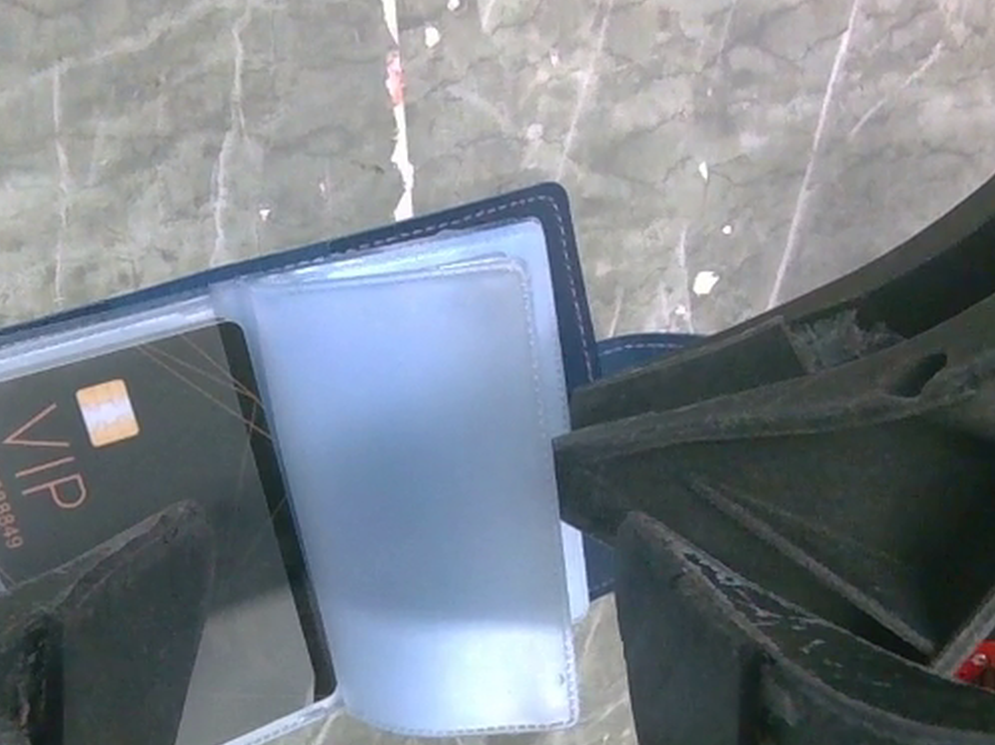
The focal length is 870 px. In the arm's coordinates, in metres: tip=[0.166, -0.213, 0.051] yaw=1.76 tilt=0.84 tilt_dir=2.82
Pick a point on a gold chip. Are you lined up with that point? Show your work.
Gold chip: pixel (102, 400)
Where the gripper would land, going straight down: (360, 492)
Offset right in the picture ≈ -0.044 m
Offset up in the picture ≈ 0.019 m
Picture right, in the arm's axes = (cos(yaw), sin(yaw)) = (cos(1.76), sin(1.76)) = (-0.188, 0.982)
Picture up, in the arm's axes = (-sin(yaw), cos(yaw)) = (-0.982, -0.188)
Move = offset right · picture right + offset up · picture up = -0.044 · (-0.188, 0.982) + 0.019 · (-0.982, -0.188) = (-0.010, -0.047) m
New position = tip + move = (0.166, -0.213) + (-0.010, -0.047) = (0.156, -0.260) m
Distance to move = √((-0.010)² + (-0.047)²) = 0.048 m
Lined up (within 0.02 m)? 0.048 ≥ 0.02, so no
